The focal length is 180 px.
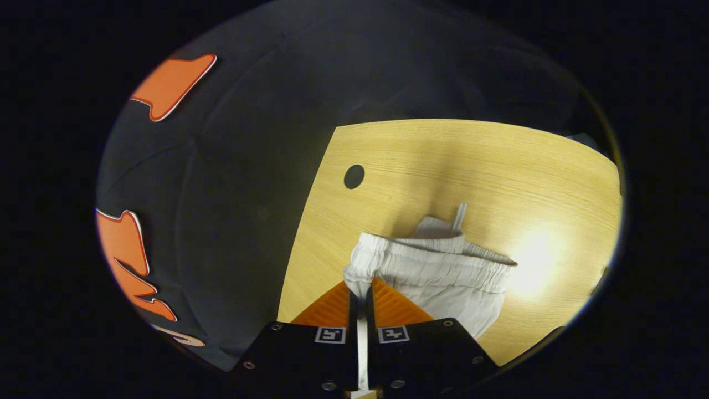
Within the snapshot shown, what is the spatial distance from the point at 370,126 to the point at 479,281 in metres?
0.377

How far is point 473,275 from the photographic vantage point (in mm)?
163

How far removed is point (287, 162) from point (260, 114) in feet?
0.424

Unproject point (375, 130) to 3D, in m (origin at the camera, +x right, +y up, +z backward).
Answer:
(0.041, 0.175, -0.343)

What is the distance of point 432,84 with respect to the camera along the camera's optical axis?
38.6 cm

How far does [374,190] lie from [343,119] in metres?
0.270

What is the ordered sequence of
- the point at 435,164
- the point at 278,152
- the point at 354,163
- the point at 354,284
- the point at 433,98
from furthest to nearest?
1. the point at 433,98
2. the point at 354,163
3. the point at 278,152
4. the point at 435,164
5. the point at 354,284

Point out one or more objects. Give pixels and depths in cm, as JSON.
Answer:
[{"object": "table", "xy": [471, 166], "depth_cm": 20.8}, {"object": "gathered elastic waist", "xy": [437, 266], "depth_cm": 16.8}, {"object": "drawstring", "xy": [460, 216], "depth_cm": 20.3}]

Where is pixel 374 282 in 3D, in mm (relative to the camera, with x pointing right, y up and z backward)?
(15, -72, -129)

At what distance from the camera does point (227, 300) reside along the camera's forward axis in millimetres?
247

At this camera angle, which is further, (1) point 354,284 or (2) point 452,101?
(2) point 452,101

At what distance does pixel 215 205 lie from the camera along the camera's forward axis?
0.703 feet

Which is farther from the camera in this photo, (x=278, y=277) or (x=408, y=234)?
(x=278, y=277)

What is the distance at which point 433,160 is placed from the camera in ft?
0.818

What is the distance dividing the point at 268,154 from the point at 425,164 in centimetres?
27.1

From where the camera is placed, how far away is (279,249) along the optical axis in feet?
1.240

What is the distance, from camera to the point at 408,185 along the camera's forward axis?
0.267 meters

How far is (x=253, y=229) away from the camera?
11.66 inches
